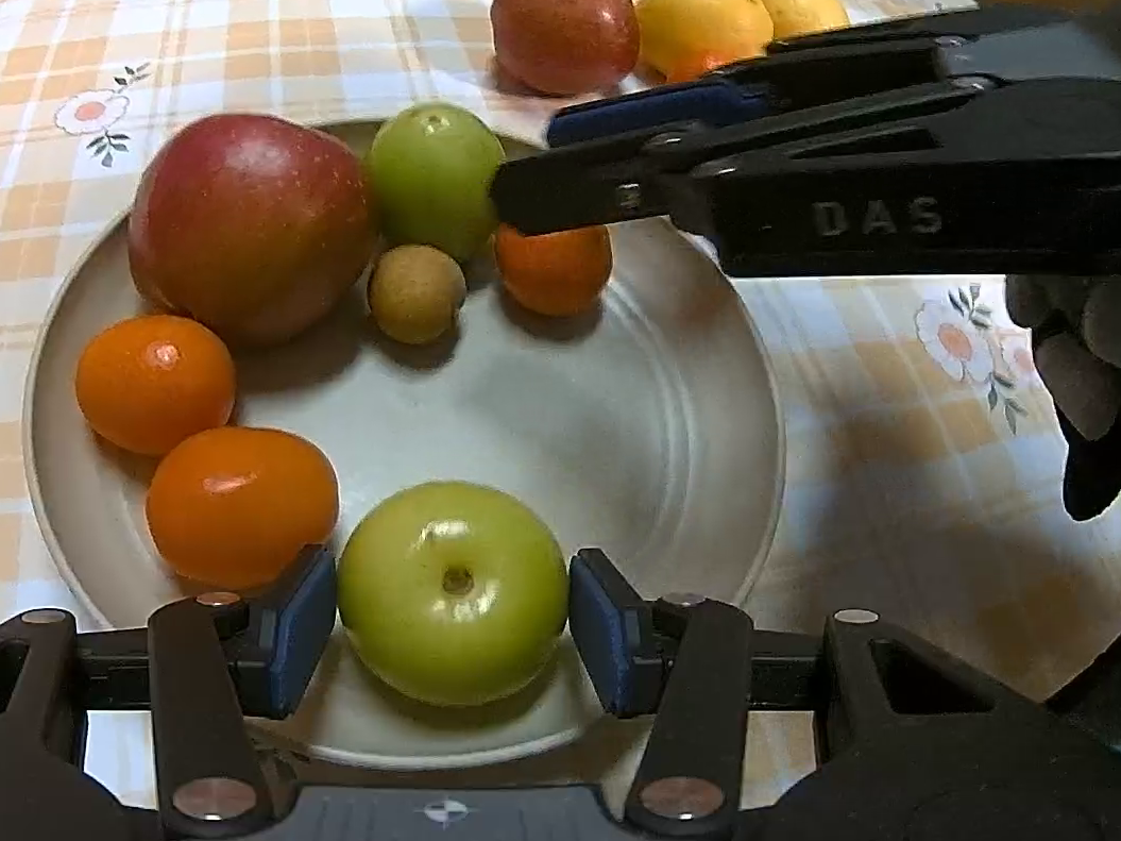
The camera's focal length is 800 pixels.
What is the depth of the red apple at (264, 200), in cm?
20.1
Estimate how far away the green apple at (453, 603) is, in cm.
15.4
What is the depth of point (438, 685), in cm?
13.7
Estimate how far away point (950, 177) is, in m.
0.094
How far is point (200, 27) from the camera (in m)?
0.329
